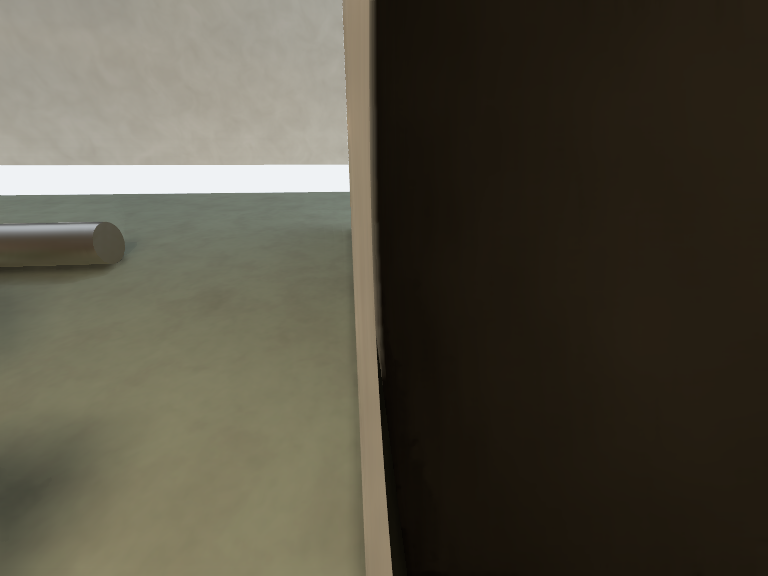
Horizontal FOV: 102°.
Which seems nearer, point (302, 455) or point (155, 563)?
point (155, 563)

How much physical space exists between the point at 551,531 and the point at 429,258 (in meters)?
0.269

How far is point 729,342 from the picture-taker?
0.077 meters

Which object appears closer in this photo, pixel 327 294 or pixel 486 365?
pixel 486 365

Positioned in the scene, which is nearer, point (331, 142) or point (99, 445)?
point (99, 445)

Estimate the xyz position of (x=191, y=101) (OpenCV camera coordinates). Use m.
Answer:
(-3.025, -2.931, 4.894)

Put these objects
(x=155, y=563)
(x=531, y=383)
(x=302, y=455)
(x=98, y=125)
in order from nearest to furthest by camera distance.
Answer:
(x=531, y=383) < (x=155, y=563) < (x=302, y=455) < (x=98, y=125)

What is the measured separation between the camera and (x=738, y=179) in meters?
0.073

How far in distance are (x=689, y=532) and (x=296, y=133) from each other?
603.7 centimetres

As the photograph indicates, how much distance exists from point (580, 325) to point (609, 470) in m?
0.054

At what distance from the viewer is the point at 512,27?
169mm

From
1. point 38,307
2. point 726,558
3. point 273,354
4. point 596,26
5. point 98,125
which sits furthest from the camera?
point 98,125

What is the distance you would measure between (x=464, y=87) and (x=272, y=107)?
585.3 cm

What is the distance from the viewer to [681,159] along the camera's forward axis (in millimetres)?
86

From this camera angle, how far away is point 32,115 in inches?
187.95

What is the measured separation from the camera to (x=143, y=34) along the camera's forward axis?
14.591 feet

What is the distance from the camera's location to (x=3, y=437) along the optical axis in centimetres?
94.5

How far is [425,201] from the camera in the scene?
0.379 meters

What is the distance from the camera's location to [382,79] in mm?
766

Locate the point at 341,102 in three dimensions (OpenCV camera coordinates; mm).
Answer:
(-697, -3044, 5111)

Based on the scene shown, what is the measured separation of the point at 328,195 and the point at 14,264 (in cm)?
252.4

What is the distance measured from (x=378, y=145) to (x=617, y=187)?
0.919 m

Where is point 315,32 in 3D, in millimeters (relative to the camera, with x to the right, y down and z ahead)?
(-1019, -3802, 4634)
